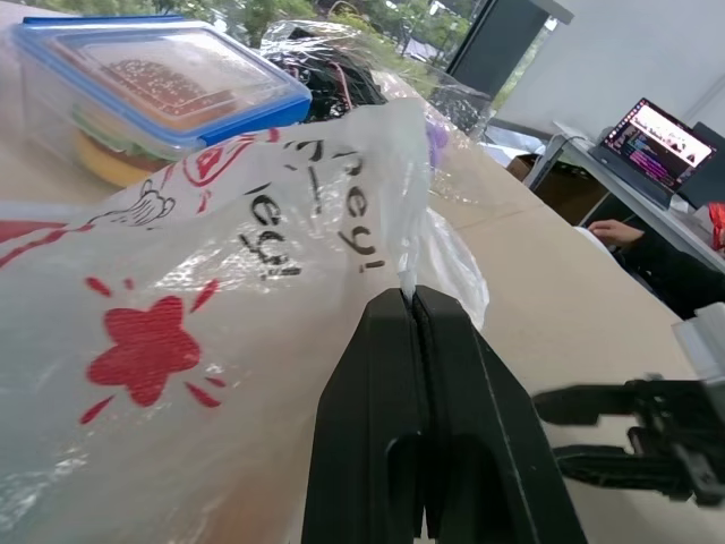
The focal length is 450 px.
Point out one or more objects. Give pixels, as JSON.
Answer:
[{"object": "red star", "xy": [145, 353]}]

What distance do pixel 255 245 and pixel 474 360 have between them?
0.071 m

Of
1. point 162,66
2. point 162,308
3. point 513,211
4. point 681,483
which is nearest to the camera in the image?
point 162,308

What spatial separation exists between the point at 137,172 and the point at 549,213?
56.8 centimetres

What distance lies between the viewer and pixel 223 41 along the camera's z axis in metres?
0.383

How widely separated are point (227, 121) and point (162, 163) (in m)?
0.055

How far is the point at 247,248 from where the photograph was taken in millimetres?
119

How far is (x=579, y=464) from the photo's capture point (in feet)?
0.838

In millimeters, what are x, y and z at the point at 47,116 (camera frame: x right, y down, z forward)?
(-191, -95, 265)

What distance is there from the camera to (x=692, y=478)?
0.226m

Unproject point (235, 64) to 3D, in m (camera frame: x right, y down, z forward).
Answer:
(-0.105, -0.171, 0.361)

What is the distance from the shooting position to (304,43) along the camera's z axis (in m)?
0.492

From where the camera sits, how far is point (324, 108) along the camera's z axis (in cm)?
44.7

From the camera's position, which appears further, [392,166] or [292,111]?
[292,111]

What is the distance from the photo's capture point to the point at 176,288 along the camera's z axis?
0.113 m

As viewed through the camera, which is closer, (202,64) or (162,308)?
(162,308)

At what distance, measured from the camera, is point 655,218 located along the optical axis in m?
1.249

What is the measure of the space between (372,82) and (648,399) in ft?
1.341
